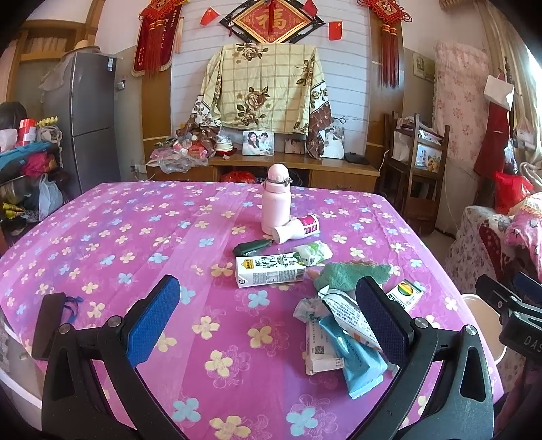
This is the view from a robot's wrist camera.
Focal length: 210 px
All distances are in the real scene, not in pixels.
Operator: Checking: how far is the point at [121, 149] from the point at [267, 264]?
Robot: About 88.5in.
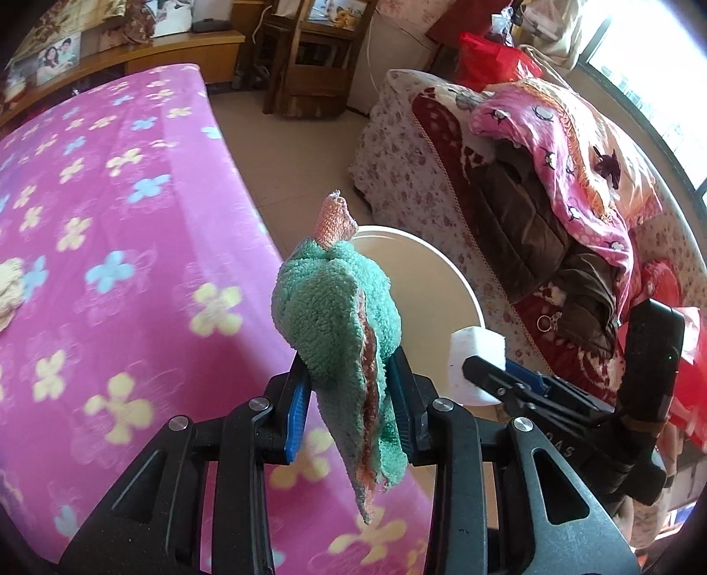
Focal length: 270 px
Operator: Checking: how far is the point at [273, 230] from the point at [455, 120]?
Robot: About 22.7in.
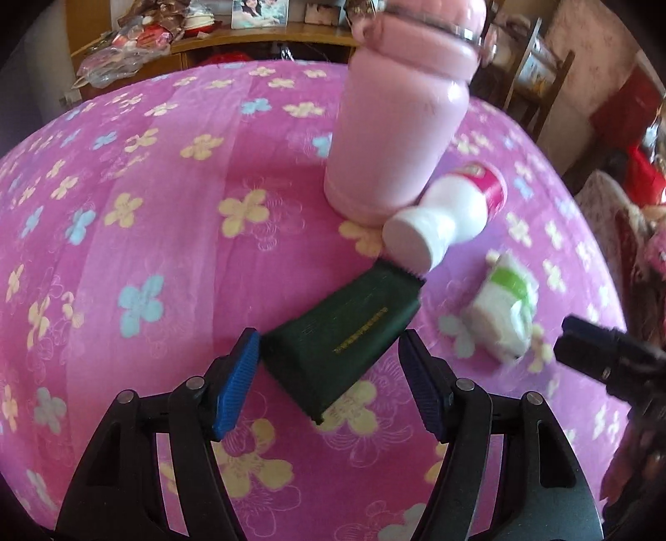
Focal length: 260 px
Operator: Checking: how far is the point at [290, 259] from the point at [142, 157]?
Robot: About 7.4in.
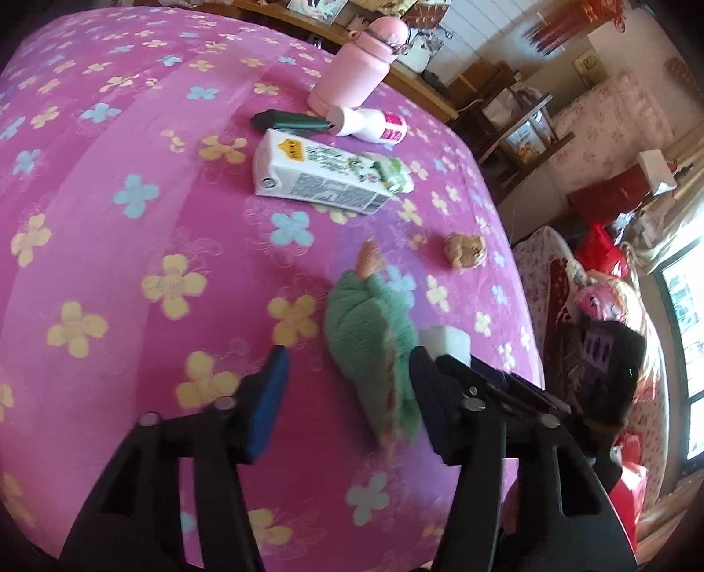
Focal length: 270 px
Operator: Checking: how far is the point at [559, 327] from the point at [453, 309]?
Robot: About 29.5in.
